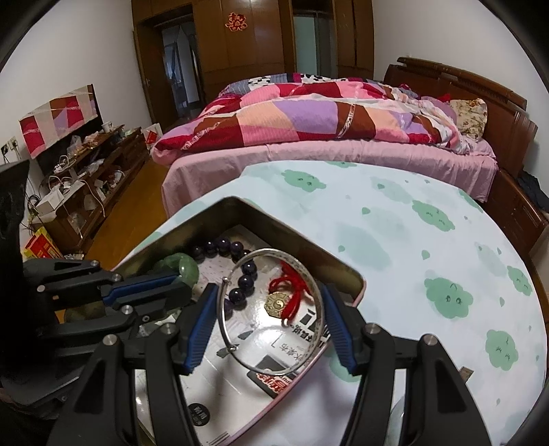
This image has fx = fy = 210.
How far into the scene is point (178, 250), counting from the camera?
approximately 18.1 centimetres
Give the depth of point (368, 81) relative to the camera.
approximately 153.7 centimetres
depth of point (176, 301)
approximately 12.2 centimetres
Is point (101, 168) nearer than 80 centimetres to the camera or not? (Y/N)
N
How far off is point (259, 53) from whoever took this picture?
approximately 210.4 centimetres
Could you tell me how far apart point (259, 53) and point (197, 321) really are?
approximately 323.9 centimetres
